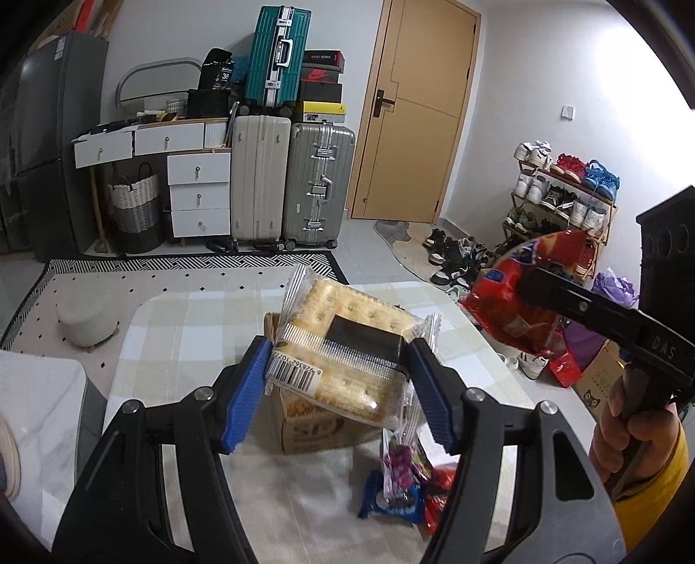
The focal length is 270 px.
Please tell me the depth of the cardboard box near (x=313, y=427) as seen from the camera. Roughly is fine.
Close to 28 centimetres.
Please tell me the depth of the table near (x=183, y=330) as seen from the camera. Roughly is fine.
Close to 46 centimetres.
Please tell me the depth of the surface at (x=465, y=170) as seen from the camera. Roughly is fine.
Close to 245 centimetres.
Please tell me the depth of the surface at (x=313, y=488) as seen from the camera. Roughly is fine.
Close to 27 centimetres.
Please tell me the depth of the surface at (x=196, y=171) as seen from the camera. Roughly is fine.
Close to 134 centimetres.
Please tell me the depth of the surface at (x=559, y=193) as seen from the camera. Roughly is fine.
Close to 130 centimetres.
